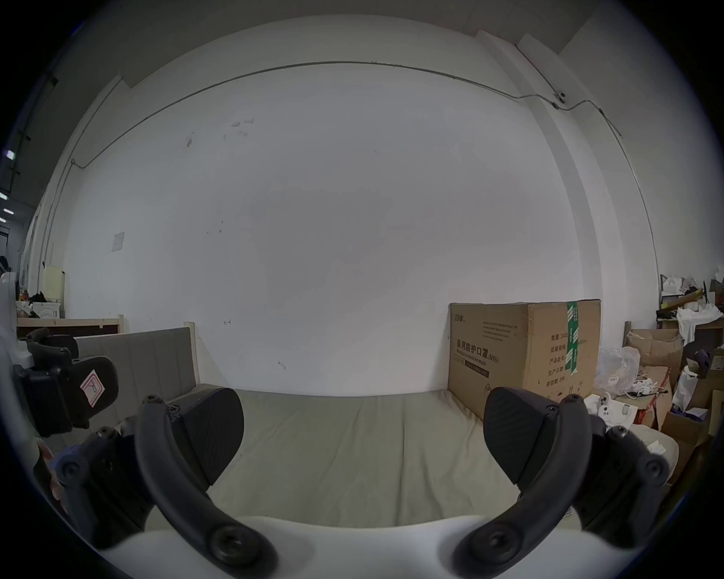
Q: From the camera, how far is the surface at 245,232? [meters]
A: 1.111
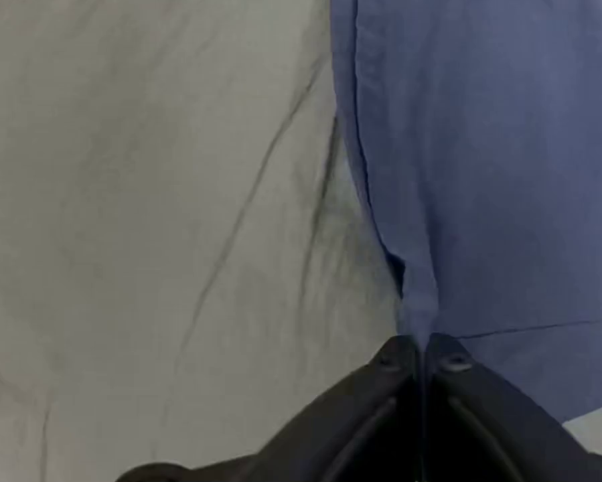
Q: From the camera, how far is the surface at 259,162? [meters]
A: 0.186
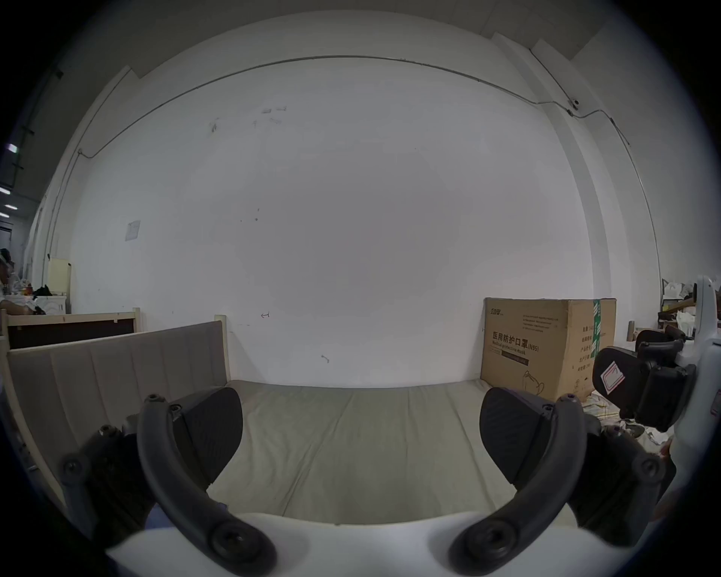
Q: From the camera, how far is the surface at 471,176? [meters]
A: 1.129
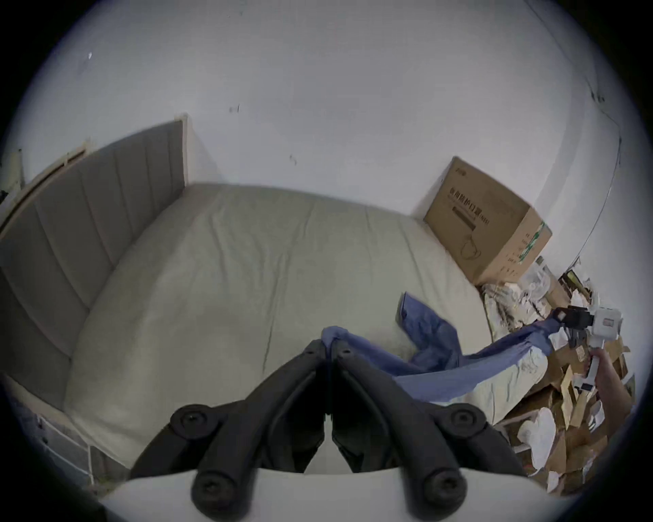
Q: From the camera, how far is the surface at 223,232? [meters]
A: 0.616
